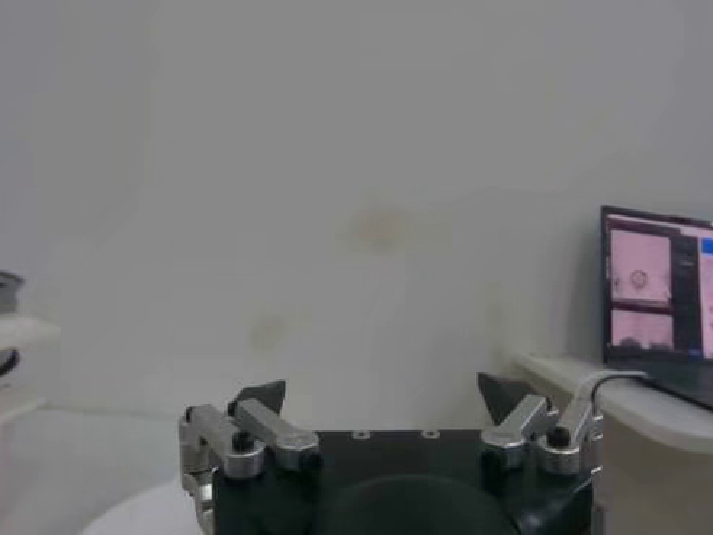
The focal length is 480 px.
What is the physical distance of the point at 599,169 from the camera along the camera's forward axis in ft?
2.672

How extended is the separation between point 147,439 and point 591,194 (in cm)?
79.2

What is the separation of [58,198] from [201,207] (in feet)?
0.671

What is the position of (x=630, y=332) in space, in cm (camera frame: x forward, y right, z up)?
(73.8, 43.0, -10.1)

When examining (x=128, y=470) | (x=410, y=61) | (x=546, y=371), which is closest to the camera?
(x=128, y=470)

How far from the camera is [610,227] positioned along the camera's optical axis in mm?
777

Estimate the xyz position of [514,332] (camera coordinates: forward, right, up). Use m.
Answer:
(0.804, 0.268, -0.109)

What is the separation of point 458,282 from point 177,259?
44.3 cm

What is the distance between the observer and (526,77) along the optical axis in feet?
2.594

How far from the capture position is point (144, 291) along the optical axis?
72.4cm

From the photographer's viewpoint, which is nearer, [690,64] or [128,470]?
[128,470]

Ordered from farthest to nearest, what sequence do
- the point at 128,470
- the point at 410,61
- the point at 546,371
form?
the point at 410,61, the point at 546,371, the point at 128,470

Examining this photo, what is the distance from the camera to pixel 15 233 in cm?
70.2

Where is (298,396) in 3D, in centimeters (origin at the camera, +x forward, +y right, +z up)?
(75.8, -9.2, -20.4)

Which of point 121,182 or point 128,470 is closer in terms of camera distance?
point 128,470

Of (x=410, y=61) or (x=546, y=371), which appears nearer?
(x=546, y=371)

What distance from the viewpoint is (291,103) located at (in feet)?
2.429

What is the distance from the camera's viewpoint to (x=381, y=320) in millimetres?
771

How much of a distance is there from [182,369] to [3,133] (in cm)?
42.8

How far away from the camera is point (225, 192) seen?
28.83 inches

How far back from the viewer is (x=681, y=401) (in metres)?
0.561

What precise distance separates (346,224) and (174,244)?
26.2cm

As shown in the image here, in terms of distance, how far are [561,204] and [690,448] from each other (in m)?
0.459
